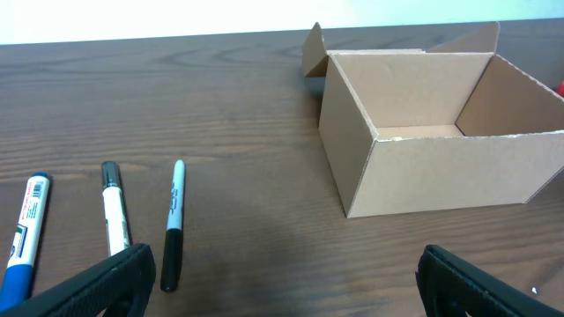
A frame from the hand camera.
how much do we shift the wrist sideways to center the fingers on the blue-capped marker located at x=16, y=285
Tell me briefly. 19.0 centimeters left or so.
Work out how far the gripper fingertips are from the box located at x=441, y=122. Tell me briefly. The fingertips are 36.8 centimeters from the box.
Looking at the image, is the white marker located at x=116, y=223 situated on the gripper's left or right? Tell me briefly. Left.
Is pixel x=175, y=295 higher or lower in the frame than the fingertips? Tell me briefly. In the frame, pixel x=175, y=295 appears lower than the fingertips.
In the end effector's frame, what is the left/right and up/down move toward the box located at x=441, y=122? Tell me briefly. The gripper should go 21.3 centimeters right and 5.3 centimeters down.
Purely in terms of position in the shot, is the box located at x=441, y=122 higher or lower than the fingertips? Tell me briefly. The box located at x=441, y=122 is higher in the shot.
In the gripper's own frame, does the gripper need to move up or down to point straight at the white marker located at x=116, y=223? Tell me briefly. Move the gripper down.
